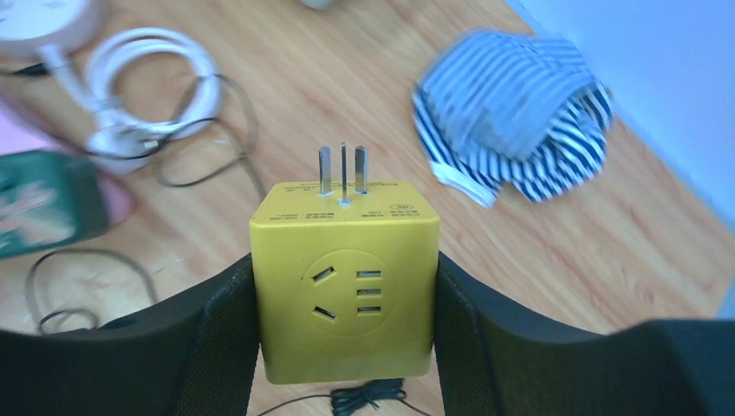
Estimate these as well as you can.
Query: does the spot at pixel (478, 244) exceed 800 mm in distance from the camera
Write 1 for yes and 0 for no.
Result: 0
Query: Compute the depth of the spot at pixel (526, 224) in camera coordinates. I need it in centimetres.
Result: Somewhere near 39.2 cm.
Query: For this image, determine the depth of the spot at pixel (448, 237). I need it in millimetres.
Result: About 365 mm from the camera.
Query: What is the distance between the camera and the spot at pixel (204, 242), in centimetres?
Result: The camera is 30.8 cm from the spot at pixel (204, 242).
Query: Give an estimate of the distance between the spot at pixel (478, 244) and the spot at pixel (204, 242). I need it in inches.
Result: Roughly 10.0 in.
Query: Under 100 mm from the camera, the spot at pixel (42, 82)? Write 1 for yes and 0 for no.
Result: 0
